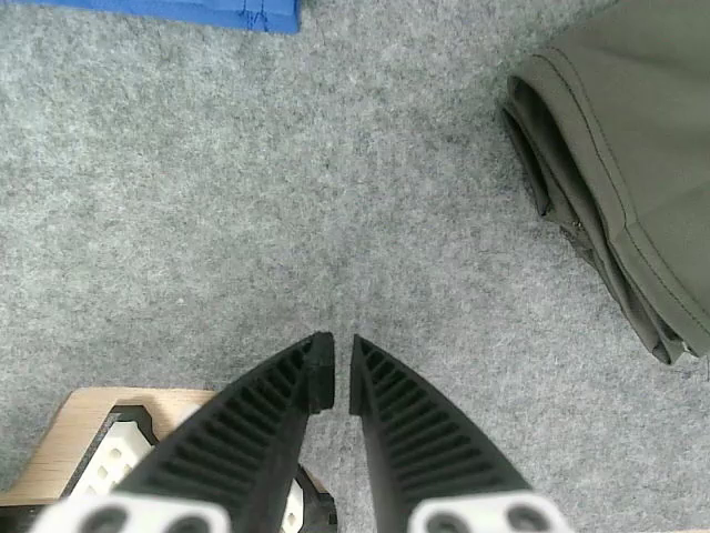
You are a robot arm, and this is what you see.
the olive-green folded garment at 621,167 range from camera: 210 millimeters
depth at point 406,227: 231 millimeters
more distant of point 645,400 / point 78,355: point 645,400
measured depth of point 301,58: 210 millimeters
